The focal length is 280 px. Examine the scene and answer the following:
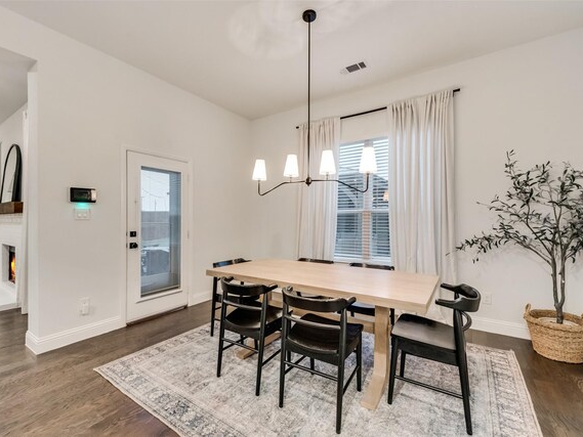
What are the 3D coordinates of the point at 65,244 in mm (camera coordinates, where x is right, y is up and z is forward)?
(-2287, -259, 2778)

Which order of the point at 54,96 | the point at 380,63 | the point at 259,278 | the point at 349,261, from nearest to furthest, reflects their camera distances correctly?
the point at 259,278, the point at 54,96, the point at 380,63, the point at 349,261

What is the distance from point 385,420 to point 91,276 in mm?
3085

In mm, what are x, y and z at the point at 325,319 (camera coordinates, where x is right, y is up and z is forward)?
(279, -839, 2289)

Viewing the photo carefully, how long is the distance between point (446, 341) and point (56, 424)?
253cm

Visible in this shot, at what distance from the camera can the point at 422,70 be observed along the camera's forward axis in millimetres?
3378

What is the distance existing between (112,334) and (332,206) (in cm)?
313

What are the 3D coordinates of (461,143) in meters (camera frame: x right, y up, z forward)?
(1.98, 0.87, 3.22)

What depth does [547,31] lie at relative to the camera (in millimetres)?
2708

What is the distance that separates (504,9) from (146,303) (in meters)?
4.82

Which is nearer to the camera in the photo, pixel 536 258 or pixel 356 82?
pixel 536 258

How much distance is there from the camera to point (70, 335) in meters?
2.79

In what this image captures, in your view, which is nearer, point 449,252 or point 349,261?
point 449,252

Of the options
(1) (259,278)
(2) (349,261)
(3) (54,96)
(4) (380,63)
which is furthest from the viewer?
(2) (349,261)

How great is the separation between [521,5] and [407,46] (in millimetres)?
922

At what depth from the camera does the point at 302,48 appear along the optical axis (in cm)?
293

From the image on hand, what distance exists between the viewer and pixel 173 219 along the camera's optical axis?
3873 mm

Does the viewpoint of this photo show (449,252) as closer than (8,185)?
Yes

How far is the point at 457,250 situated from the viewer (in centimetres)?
317

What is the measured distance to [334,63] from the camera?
10.7 ft

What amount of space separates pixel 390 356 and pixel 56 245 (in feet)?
10.5

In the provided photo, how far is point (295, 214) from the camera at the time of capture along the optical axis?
4497 millimetres

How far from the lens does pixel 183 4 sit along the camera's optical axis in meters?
2.36
